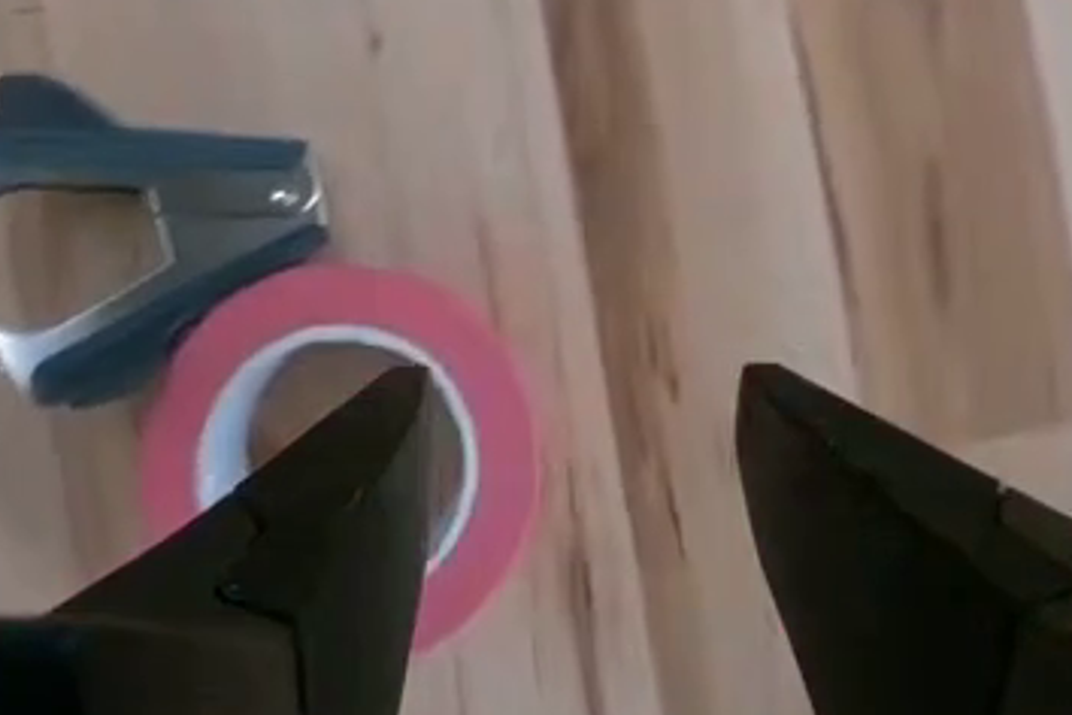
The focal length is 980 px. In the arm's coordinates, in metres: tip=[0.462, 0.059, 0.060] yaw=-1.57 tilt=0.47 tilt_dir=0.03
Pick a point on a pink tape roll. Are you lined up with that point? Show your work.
Pink tape roll: at (507, 437)
Spot straight below the gripper: (576, 381)
Error right in the image ≈ -0.012 m
Error up in the image ≈ -0.008 m
Image right, in the arm's axes = (cos(yaw), sin(yaw)) = (cos(-1.57), sin(-1.57)) = (0.001, -1.000)
Image up, in the arm's axes = (-sin(yaw), cos(yaw)) = (1.000, 0.001)
Move = error right × image right + error up × image up = -0.012 × (0.001, -1.000) + (-0.008) × (1.000, 0.001) = (-0.008, 0.012) m
Target = tip + move = (0.462, 0.059) + (-0.008, 0.012) = (0.454, 0.071) m
Length of the move = √((-0.008)² + 0.012²) = 0.014 m
Lined up (within 0.02 m)? 0.014 < 0.02, so yes
